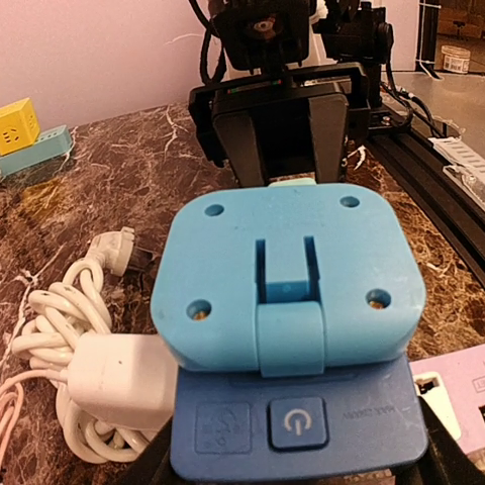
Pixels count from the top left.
From the camera's view, does putting your hand on the right side of the plug seen at <122, 376> and pushing move the plug seen at <122, 376> toward the power button seen at <297, 419>?
Options: yes | no
no

When the plug seen at <122, 376> is pulled away from the power button seen at <297, 419>, which side of the plug seen at <122, 376> goes last, right or left?
Options: right | left
right

